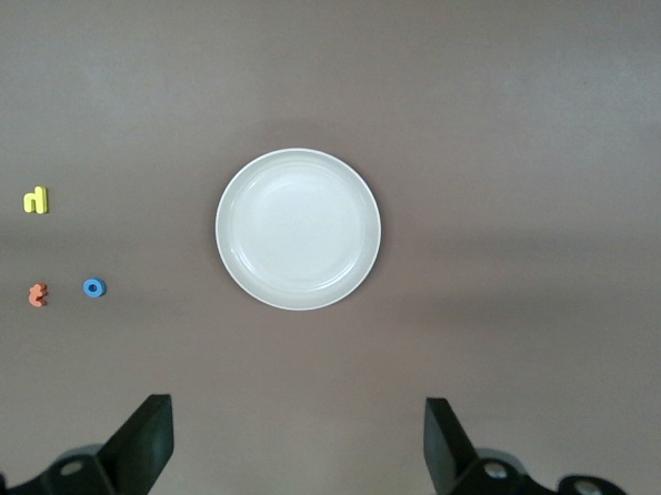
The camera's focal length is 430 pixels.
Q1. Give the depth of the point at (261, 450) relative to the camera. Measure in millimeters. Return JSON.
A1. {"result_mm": 616}

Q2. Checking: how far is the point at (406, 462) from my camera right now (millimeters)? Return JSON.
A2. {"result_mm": 616}

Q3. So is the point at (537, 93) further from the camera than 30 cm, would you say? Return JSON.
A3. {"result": true}

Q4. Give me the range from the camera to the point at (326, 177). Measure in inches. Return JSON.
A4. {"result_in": 20.5}

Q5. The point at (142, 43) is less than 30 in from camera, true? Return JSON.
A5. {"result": true}

